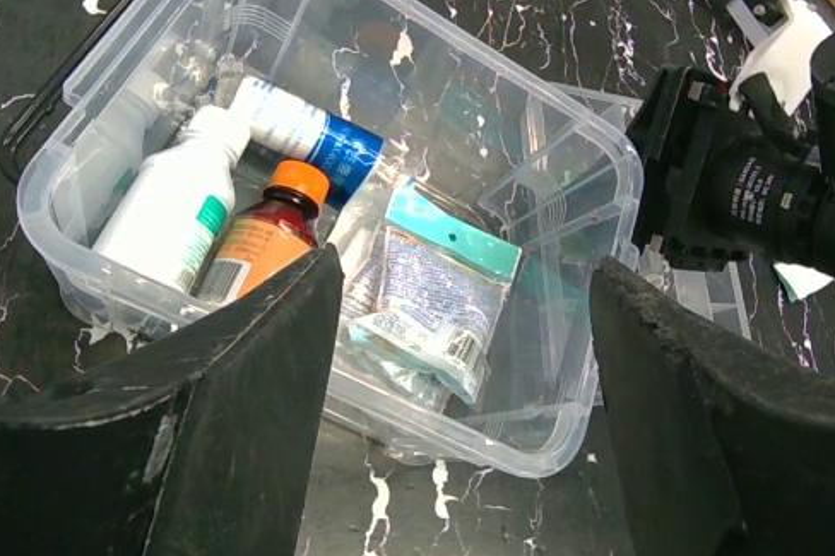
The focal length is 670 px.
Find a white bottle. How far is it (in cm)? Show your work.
Location: (161, 231)
Edge pixels: (141, 170), (226, 215)
Size in pixels = √((226 − 141)² + (215 − 170)²) = 96 px
True size ≈ 4.1 cm
Distance = focal length × true size / size in pixels = 670 × 4.1 / 96 = 28.6 cm
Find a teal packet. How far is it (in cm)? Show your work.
Location: (450, 271)
Edge pixels: (383, 276), (498, 315)
Size in pixels = √((498 − 383)² + (315 − 276)²) = 121 px
True size ≈ 6.1 cm
Distance = focal length × true size / size in pixels = 670 × 6.1 / 121 = 33.8 cm
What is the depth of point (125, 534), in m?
0.06
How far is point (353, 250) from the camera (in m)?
0.35
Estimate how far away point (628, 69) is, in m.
0.52
